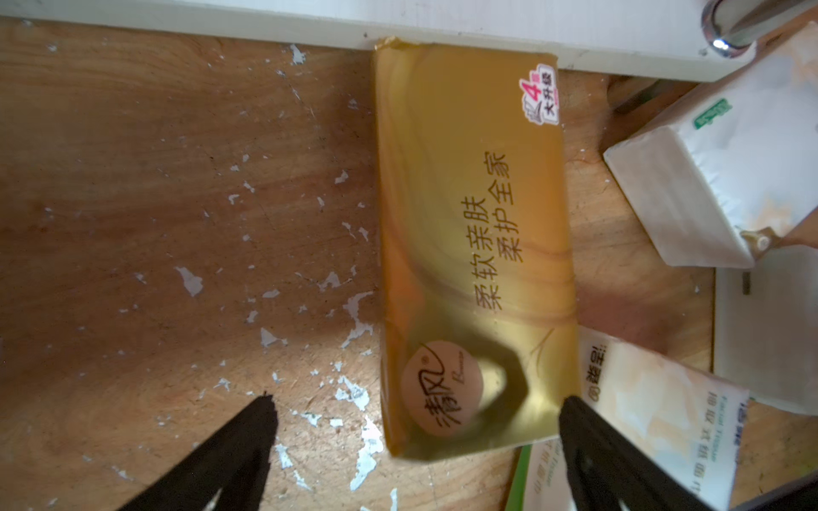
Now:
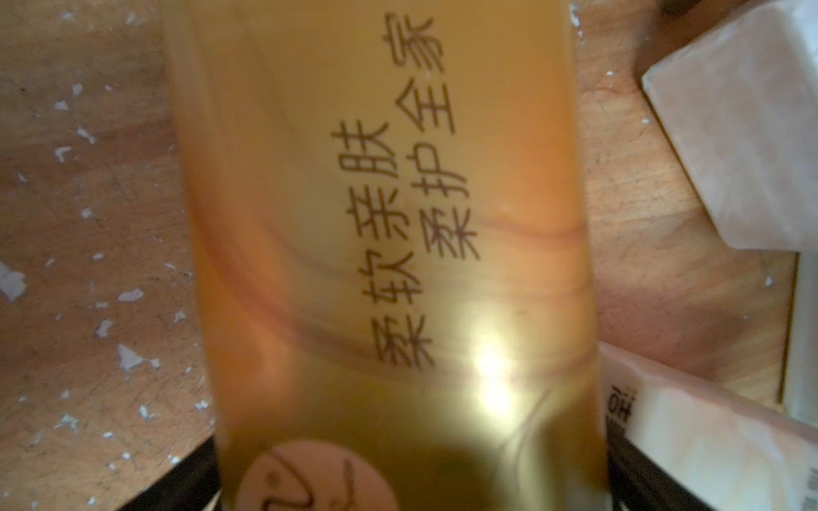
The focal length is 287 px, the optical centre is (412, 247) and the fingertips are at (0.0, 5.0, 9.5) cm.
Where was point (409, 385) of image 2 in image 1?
[490, 318]
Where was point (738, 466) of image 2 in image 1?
[665, 388]
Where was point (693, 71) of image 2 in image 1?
[632, 154]
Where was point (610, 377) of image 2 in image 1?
[590, 341]
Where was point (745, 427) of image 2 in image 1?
[668, 365]
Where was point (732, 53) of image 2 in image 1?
[652, 147]
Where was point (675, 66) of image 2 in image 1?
[622, 150]
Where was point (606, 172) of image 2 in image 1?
[583, 214]
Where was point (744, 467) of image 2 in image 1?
[669, 389]
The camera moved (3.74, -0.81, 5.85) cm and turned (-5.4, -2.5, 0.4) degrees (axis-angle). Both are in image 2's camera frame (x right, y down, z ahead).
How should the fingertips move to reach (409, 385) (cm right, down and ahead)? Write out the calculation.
Match in image 1: (490, 318)
Lens distortion: small
Without the rotation = (490, 318) rotated by (5.4, 2.5, -0.4) degrees = (502, 290)
Parallax in y = 290 - 385 = -95 px
Pixels from centre = 290 - 247 = 43 px
Depth = (focal length × move down - pixels from centre × move ahead) / parallax = (287 × (-0.81) - 43 × 5.85) / (-95) = (-232.47 - 251.55) / (-95) = -484.02 / (-95) = 5.1 cm
Right of the camera ≈ -0.1 cm
Down from the camera ≈ 2.3 cm
From the fingertips = (right, down, depth) - fingertips = (-0.1, 2.3, 5.1) - (0.0, 5.0, 9.5) = (-0.1, -2.7, -4.4) cm
Between the fingers? no
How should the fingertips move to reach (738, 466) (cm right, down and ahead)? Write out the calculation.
Match in image 1: (665, 388)
Lens distortion: small
Without the rotation = (665, 388) rotated by (5.4, 2.5, -0.4) degrees = (678, 359)
Parallax in y = 359 - 466 = -107 px
Pixels from centre = 359 - 247 = 112 px
Depth = (focal length × move down - pixels from centre × move ahead) / parallax = (287 × (-0.81) - 112 × 5.85) / (-107) = (-232.47 - 655.2) / (-107) = -887.67 / (-107) = 8.3 cm
Right of the camera ≈ 9.4 cm
Down from the camera ≈ 6.0 cm
From the fingertips = (right, down, depth) - fingertips = (9.4, 6.0, 8.3) - (0.0, 5.0, 9.5) = (9.4, 1.0, -1.2) cm
Between the fingers? no
